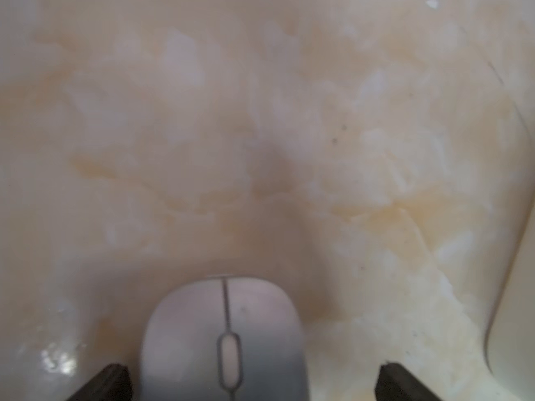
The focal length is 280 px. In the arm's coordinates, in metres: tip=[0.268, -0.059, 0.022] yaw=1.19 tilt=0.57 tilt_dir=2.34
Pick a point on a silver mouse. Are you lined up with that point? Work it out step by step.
Silver mouse: at (223, 365)
Spot straight below the gripper: (249, 380)
Error right in the picture: about -0.010 m
Error up in the picture: about 0.009 m
Picture right, in the arm's axes = (cos(yaw), sin(yaw)) = (cos(1.19), sin(1.19)) = (0.372, 0.928)
Picture up, in the arm's axes = (-sin(yaw), cos(yaw)) = (-0.928, 0.372)
Move = error right * picture right + error up * picture up = -0.010 * (0.372, 0.928) + 0.009 * (-0.928, 0.372) = (-0.012, -0.006) m
New position = tip + move = (0.268, -0.059) + (-0.012, -0.006) = (0.256, -0.065) m
Length of the move = sqrt((-0.012)^2 + (-0.006)^2) = 0.013 m
Lined up (within 0.02 m)? 0.013 < 0.02, so yes
